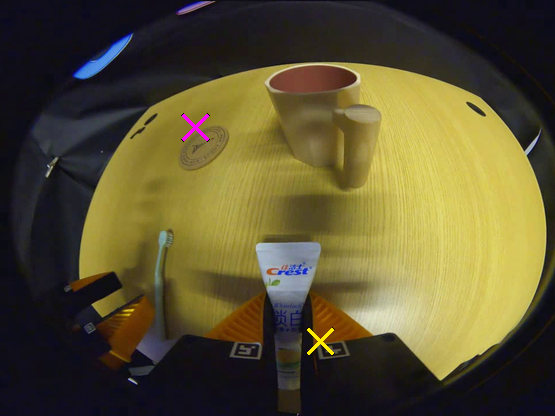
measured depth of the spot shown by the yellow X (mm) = 68
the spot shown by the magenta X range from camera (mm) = 301
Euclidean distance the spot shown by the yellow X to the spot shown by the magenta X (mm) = 386
